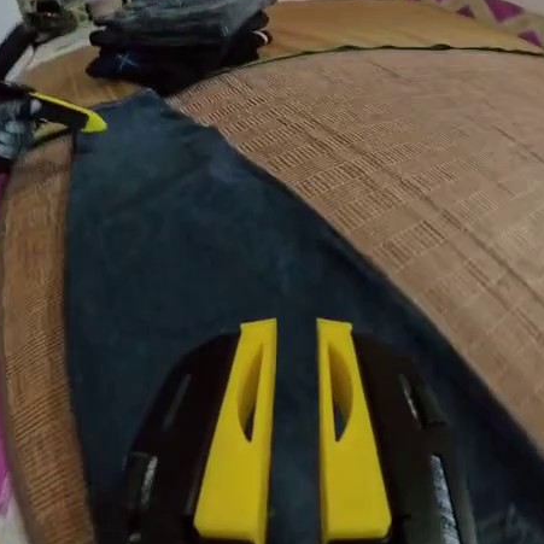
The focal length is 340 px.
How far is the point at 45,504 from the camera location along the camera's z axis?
203mm

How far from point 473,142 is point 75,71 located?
1129 mm

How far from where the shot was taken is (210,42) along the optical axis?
59.8 cm

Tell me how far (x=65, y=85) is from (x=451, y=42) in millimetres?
1252

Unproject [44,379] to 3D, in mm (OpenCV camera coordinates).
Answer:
(-223, 95, 277)

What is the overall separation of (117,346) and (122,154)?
340mm

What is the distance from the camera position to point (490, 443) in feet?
0.683

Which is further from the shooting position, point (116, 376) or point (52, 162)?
point (52, 162)

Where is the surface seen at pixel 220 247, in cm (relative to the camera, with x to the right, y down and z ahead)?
(-5.3, -2.5, 34.9)

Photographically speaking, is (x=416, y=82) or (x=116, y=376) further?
(x=416, y=82)

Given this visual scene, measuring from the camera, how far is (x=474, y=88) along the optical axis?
681 mm

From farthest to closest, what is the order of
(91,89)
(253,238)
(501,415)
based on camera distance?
(91,89) > (253,238) > (501,415)

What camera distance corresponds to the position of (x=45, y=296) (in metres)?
0.341

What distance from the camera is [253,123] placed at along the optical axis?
53.7 cm

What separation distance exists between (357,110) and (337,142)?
0.425 ft

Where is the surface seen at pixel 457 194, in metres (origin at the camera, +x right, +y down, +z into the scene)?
(0.244, -0.110, 0.410)

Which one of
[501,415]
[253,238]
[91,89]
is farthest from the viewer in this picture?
[91,89]

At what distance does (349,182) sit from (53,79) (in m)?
1.096

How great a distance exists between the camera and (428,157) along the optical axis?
18.38 inches

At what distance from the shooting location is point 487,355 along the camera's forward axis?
26.3cm

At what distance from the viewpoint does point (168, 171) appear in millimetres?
450

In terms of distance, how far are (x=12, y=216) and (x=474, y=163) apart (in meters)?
0.717

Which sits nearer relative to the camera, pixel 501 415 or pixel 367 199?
pixel 501 415
